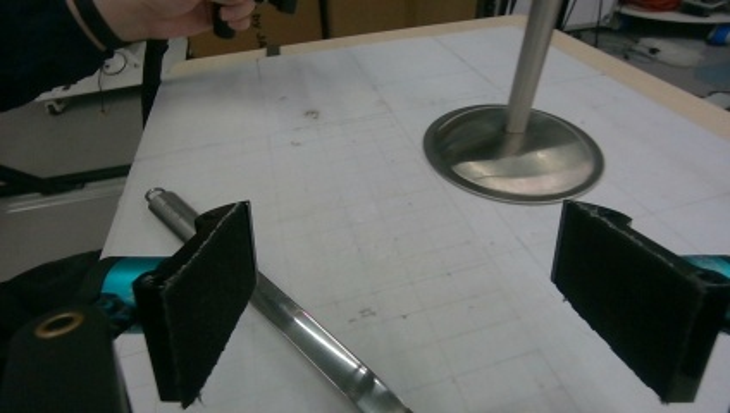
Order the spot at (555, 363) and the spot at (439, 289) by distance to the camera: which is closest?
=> Looks like the spot at (555, 363).
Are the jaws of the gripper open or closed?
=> They are open.
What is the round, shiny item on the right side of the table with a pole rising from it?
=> It is a round metal base supporting an upright metal pole.
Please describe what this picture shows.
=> Two black gripper jaws extend over a white tabletop on which a long metal utensil and a round metal stand rest, while a person's hand is visible at the upper left.
